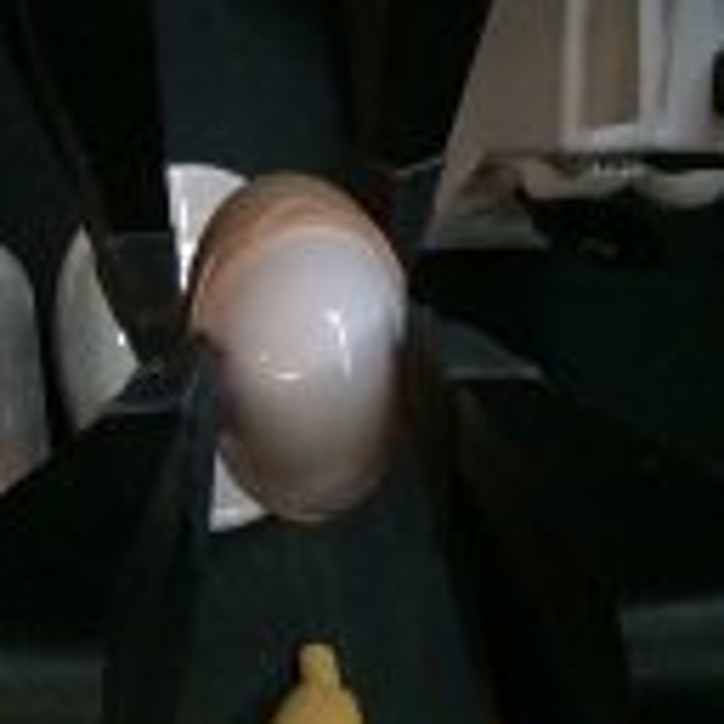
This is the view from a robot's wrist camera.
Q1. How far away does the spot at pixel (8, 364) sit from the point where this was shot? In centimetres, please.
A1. 27.3 centimetres.

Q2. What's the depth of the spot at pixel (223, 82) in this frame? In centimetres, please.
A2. 36.4 centimetres.

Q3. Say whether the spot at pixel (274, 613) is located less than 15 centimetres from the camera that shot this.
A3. No.

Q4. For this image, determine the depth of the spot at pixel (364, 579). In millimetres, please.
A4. 330 millimetres.

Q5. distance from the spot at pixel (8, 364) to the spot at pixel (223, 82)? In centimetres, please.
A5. 13.8 centimetres.

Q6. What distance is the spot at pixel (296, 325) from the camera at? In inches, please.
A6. 5.4 inches.

